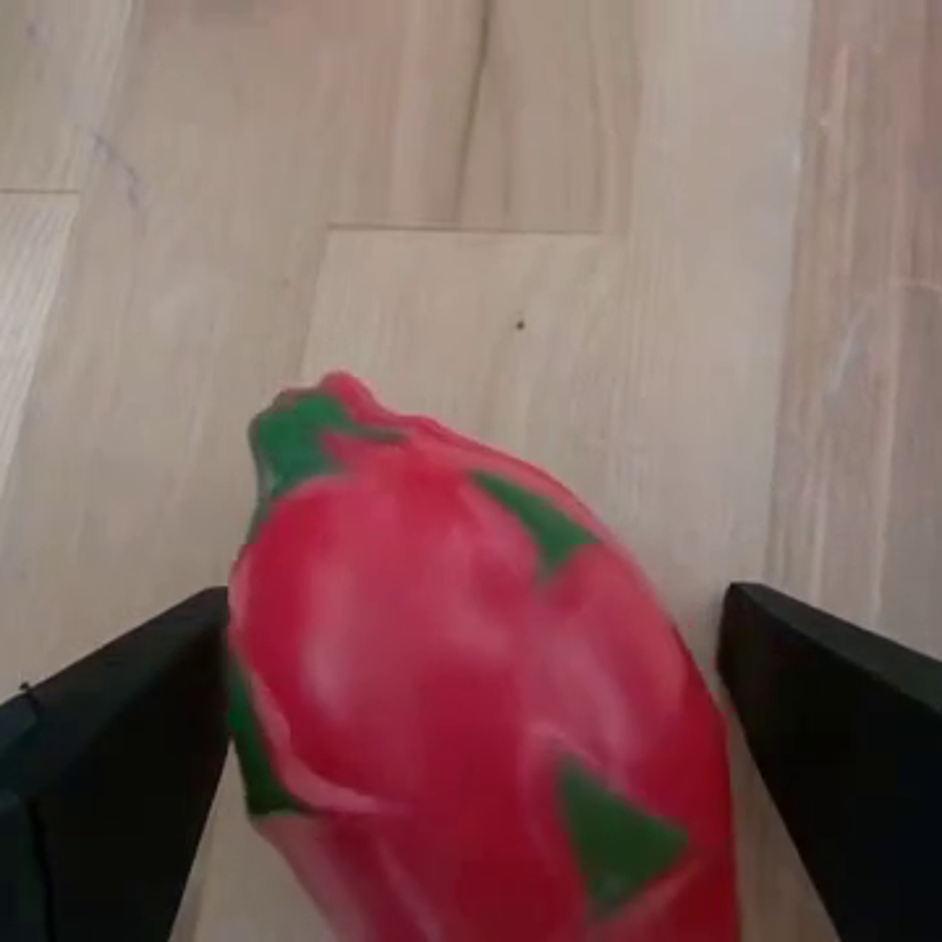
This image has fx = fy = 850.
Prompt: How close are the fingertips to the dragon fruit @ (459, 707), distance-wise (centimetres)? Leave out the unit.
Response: 3.8

